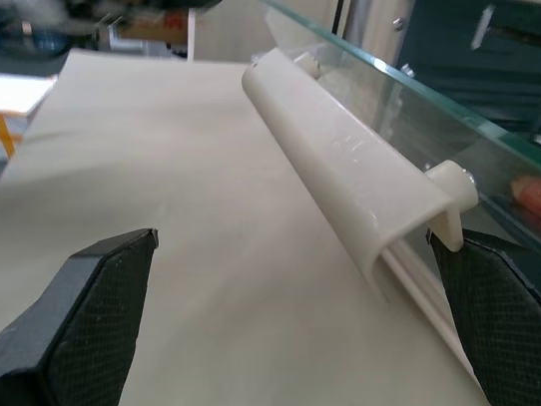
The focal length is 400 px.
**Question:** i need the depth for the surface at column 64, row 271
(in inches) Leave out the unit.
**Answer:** 2.9

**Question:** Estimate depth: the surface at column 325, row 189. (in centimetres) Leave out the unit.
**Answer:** 10.9

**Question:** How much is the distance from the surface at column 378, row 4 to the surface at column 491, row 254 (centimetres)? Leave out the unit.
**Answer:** 22.8

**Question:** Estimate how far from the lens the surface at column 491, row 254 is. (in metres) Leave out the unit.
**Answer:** 0.075

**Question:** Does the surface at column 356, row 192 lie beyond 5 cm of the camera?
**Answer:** Yep.

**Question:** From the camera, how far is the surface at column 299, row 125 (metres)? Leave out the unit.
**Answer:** 0.128

